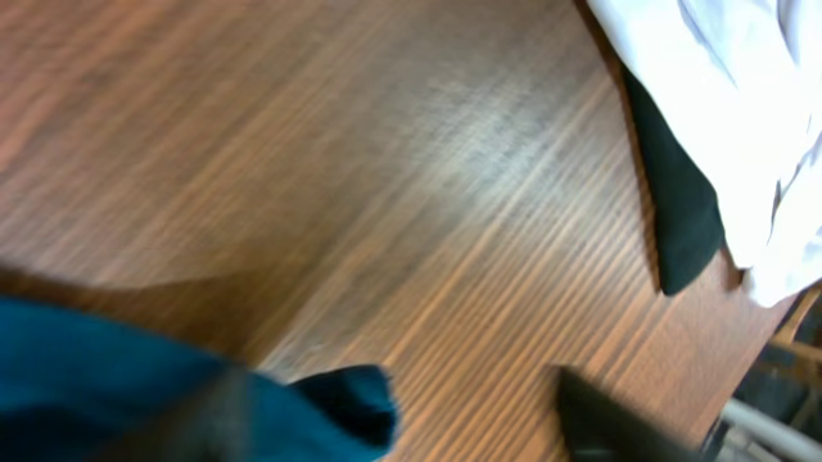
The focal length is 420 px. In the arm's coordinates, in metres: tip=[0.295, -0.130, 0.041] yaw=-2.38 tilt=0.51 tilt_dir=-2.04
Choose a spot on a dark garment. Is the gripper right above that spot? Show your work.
Dark garment: at (689, 229)
Going straight down, the gripper lands at: (334, 298)
Error right in the picture ≈ 0.182 m
Error up in the picture ≈ 0.004 m
Picture right, in the arm's axes = (cos(yaw), sin(yaw)) = (cos(-2.38), sin(-2.38)) = (-0.724, -0.690)
Picture up, in the arm's axes = (-sin(yaw), cos(yaw)) = (0.690, -0.724)
Move = error right * picture right + error up * picture up = 0.182 * (-0.724, -0.690) + 0.004 * (0.690, -0.724) = (-0.129, -0.128) m
Goal = tip + move = (0.295, -0.130) + (-0.129, -0.128) = (0.166, -0.258) m
Distance to move = sqrt((-0.129)^2 + (-0.128)^2) = 0.182 m
Lined up (within 0.02 m)? 0.182 >= 0.02, so no
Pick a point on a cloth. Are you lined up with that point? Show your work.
Cloth: at (93, 374)
Going straight down, the gripper lands at: (334, 298)
Error right in the picture ≈ -0.066 m
Error up in the picture ≈ -0.004 m
Picture right, in the arm's axes = (cos(yaw), sin(yaw)) = (cos(-2.38), sin(-2.38)) = (-0.724, -0.690)
Picture up, in the arm's axes = (-sin(yaw), cos(yaw)) = (0.690, -0.724)
Move = error right * picture right + error up * picture up = -0.066 * (-0.724, -0.690) + (-0.004) * (0.690, -0.724) = (0.045, 0.048) m
Goal = tip + move = (0.295, -0.130) + (0.045, 0.048) = (0.340, -0.082) m
Distance to move = sqrt(0.045^2 + 0.048^2) = 0.066 m
Lined up (within 0.02 m)? 0.066 >= 0.02, so no
